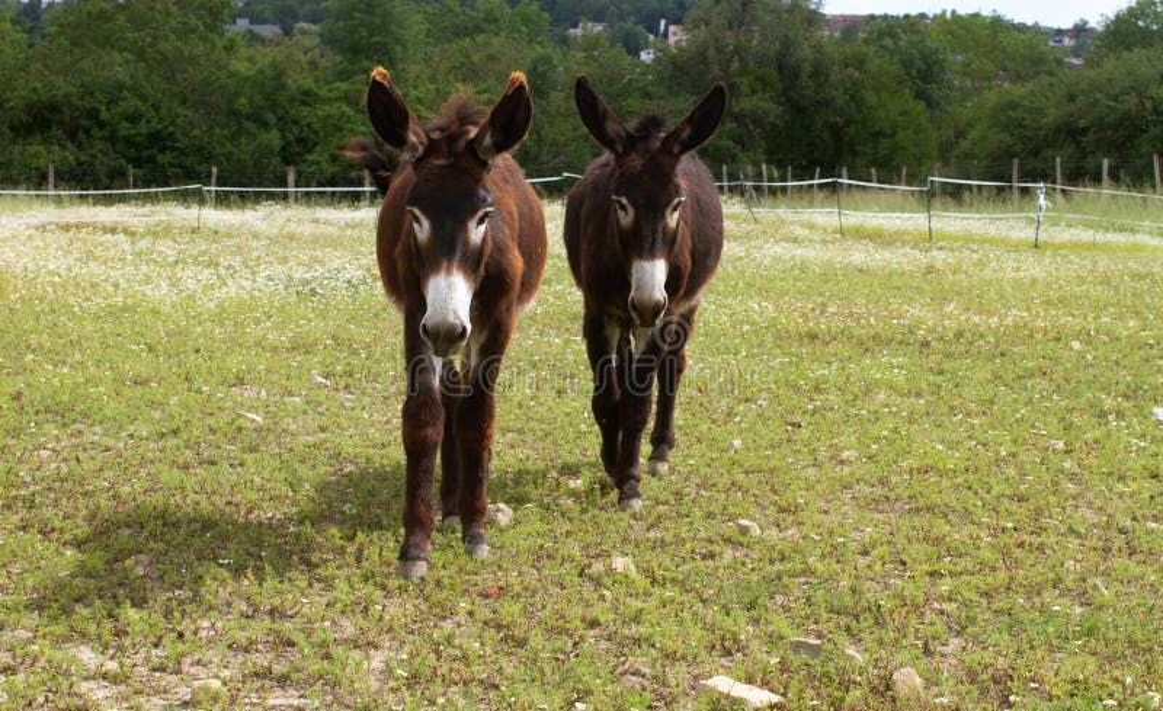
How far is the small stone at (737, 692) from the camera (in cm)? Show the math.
Opposite edges: (705, 679), (775, 704)
Real size: about 27.6 cm
Size in pixels = sqrt((775 - 705)^2 + (704 - 679)^2) = 74 px
Focal length: about 1000 px
Distance from the camera = focal length * real size / size in pixels = 1000 * 27.6 / 74 = 373.0 cm
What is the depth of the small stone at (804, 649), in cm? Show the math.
Opposite edges: (789, 646), (823, 650)
Real size: about 14.3 cm
Size in pixels = sqrt((823 - 789)^2 + (650 - 646)^2) = 34 px
Distance from the camera = focal length * real size / size in pixels = 1000 * 14.3 / 34 = 420.6 cm
